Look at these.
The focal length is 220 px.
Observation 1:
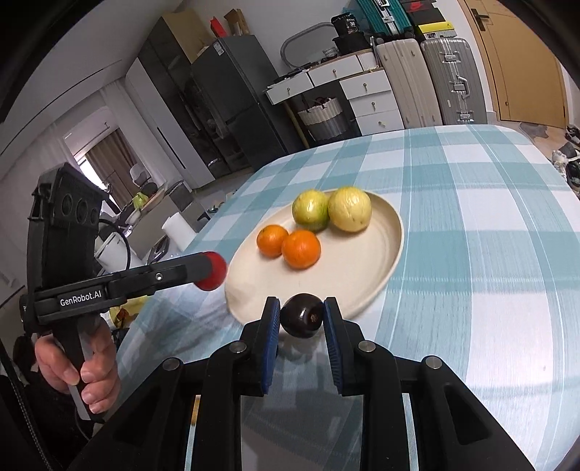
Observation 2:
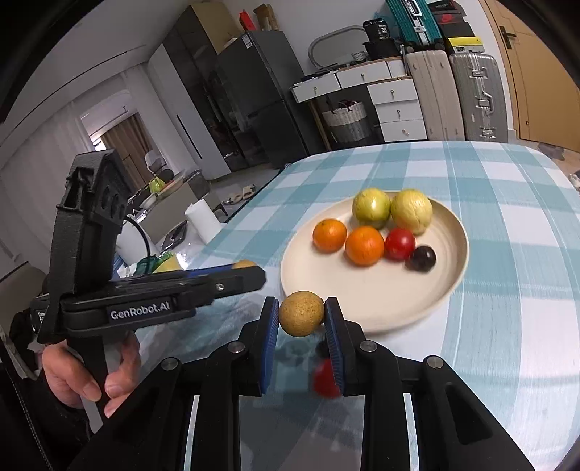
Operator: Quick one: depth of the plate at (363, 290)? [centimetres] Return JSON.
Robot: {"answer_cm": 20.6}
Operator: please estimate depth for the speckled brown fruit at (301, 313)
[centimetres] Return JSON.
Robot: {"answer_cm": 10.7}
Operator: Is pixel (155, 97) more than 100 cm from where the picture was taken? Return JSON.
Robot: {"answer": true}
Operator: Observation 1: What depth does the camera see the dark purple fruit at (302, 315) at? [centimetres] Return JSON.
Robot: {"answer_cm": 11.1}
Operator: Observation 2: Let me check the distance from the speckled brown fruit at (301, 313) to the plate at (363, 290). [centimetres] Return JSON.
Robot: {"answer_cm": 11.5}
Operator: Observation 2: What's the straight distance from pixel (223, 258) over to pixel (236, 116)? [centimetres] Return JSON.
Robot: {"answer_cm": 238.3}
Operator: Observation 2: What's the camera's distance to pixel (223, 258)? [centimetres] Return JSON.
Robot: {"answer_cm": 36.3}
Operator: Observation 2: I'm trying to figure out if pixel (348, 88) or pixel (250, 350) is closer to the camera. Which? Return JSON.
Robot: {"answer": "pixel (250, 350)"}
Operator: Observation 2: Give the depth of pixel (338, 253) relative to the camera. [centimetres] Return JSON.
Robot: {"answer_cm": 25.6}
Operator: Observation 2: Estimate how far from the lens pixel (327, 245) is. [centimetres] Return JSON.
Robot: {"answer_cm": 25.0}
